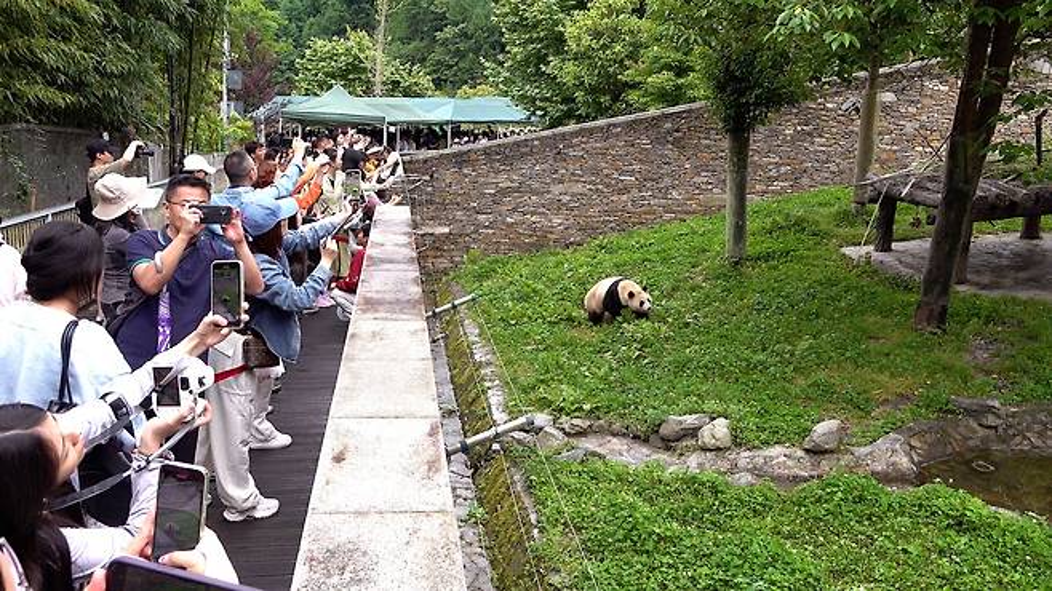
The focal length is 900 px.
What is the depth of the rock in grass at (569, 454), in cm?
632.0
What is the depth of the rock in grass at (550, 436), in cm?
661.7
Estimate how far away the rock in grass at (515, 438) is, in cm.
643.9
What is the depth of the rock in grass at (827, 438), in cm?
644.1
